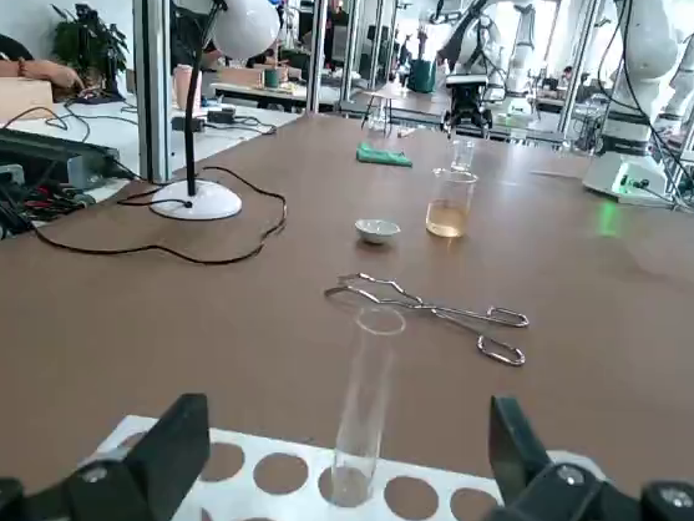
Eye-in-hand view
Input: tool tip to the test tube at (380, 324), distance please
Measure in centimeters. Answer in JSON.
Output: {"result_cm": 8.1}
